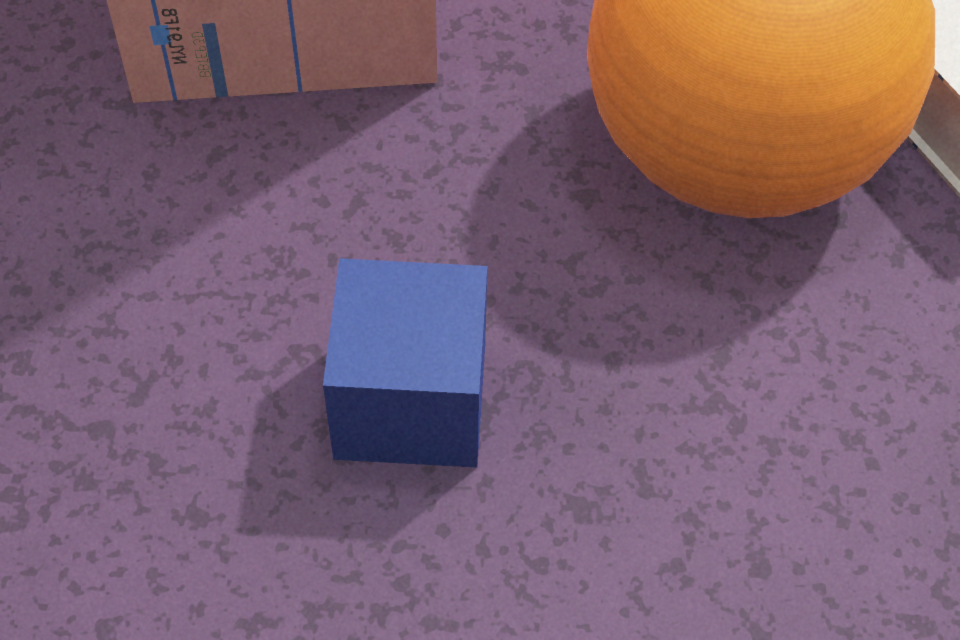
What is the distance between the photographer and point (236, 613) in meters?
0.263

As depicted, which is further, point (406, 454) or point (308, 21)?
point (308, 21)

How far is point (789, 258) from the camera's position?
30.4 cm

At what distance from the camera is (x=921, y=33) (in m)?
0.275

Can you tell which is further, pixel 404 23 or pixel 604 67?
pixel 404 23

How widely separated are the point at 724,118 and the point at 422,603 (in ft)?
0.319

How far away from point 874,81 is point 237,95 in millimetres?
130

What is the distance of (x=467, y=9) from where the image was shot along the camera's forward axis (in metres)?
0.340

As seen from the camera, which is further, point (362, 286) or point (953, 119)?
point (953, 119)

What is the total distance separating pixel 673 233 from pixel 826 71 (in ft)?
0.175

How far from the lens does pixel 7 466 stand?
278 mm

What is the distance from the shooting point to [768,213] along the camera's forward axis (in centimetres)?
29.0

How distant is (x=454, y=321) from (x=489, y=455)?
29 mm

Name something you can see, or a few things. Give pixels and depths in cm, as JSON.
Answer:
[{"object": "block", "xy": [406, 362], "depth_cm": 26.0}]

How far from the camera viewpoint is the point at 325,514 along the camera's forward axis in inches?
10.76

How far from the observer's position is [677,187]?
0.945ft

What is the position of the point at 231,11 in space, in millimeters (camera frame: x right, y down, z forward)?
(-48, -60, 304)

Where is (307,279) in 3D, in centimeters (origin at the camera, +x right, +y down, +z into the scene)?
(-3.3, -0.8, 30.0)
